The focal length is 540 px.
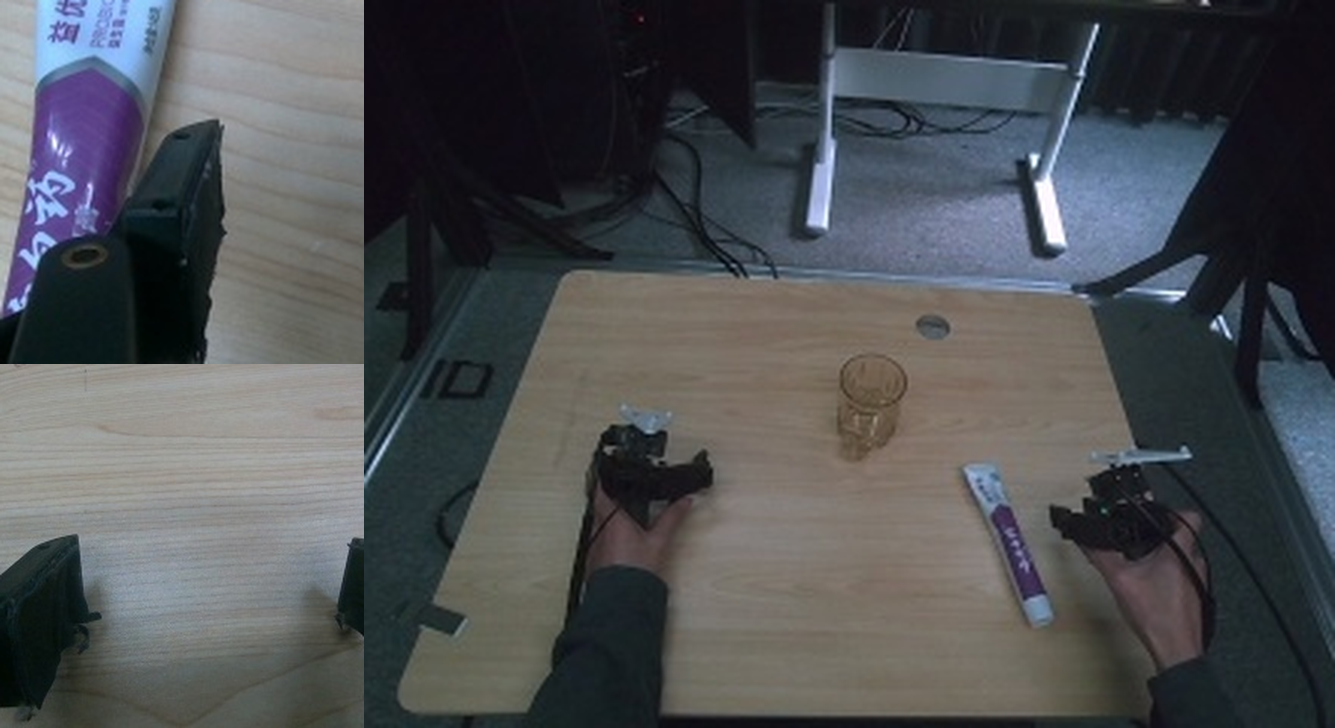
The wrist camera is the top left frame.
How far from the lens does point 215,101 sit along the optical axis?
0.540ft

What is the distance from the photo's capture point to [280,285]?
0.149 m

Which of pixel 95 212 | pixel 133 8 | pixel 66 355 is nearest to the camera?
pixel 66 355

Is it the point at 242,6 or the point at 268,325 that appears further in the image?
the point at 242,6

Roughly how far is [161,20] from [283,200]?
63 mm

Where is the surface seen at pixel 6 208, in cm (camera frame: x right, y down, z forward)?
(-5.0, 0.7, 17.0)

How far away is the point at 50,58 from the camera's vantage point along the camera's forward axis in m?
0.151

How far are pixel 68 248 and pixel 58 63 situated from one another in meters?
0.087

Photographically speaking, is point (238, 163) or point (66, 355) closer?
point (66, 355)

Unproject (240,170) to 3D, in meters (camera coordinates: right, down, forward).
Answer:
(0.018, -0.003, 0.158)

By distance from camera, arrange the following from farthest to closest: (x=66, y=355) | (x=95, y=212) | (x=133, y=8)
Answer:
(x=133, y=8) → (x=95, y=212) → (x=66, y=355)

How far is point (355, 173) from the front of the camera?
0.151 meters

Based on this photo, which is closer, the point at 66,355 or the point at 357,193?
the point at 66,355

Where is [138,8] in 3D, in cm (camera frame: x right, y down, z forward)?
(-1.2, -5.0, 15.8)

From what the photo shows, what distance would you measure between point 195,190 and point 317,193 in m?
0.080

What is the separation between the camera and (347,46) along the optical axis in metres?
0.160

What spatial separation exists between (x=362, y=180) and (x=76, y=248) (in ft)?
0.328

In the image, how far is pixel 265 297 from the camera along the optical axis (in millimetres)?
150

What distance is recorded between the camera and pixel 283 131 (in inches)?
6.23

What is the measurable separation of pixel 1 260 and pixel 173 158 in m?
0.095

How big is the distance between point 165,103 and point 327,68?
5.1 centimetres

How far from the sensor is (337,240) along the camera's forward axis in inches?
5.85

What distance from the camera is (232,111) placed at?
163 mm
